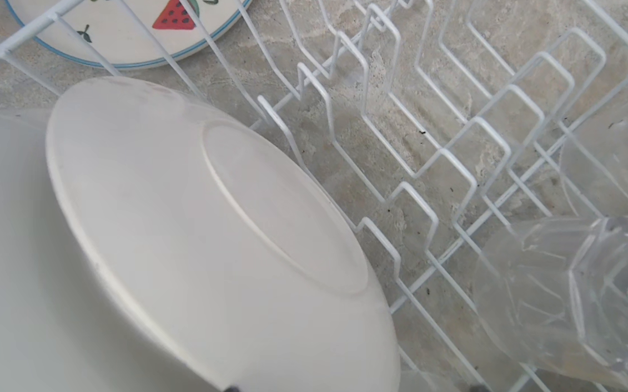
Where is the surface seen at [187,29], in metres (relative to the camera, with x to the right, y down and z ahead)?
(-0.094, -0.119, 0.298)

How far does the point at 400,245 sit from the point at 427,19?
0.554 feet

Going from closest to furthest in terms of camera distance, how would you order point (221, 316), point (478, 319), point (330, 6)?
1. point (221, 316)
2. point (478, 319)
3. point (330, 6)

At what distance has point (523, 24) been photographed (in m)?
0.28

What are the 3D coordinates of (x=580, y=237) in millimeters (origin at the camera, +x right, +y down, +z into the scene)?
(110, 16, 143)

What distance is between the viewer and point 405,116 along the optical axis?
0.28 meters

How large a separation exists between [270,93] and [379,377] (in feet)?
0.68

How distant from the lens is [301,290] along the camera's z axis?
0.14 meters

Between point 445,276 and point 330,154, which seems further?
point 330,154

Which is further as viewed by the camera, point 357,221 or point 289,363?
point 357,221

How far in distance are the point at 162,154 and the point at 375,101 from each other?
18.0cm

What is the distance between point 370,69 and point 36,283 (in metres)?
0.24

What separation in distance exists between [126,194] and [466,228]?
0.701 ft

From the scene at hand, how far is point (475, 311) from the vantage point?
241 millimetres

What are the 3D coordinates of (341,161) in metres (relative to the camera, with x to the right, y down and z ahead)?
(0.021, -0.024, 0.274)

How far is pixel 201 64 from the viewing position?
30.0 centimetres

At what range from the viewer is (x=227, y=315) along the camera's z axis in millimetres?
115

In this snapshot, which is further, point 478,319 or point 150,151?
point 478,319

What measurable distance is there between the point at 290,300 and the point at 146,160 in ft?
0.22

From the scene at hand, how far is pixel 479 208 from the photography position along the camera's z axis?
10.13 inches

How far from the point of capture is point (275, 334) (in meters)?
0.12

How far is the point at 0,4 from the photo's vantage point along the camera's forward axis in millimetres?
327

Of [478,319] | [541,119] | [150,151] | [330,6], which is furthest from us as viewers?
[330,6]
